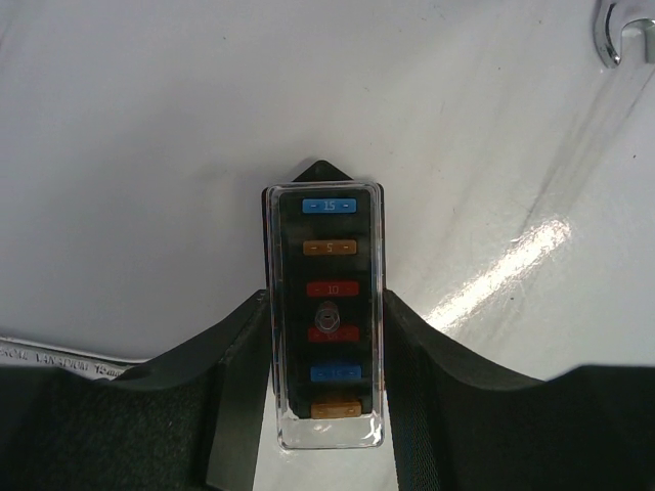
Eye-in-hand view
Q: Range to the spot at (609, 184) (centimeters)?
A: Roughly 18.9 cm.
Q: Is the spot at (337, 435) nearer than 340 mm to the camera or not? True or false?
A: True.
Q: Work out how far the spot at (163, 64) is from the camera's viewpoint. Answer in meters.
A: Roughly 0.168 m.
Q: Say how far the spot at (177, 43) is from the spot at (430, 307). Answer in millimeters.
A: Roughly 162 mm.
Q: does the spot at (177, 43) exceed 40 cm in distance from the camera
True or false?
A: False.
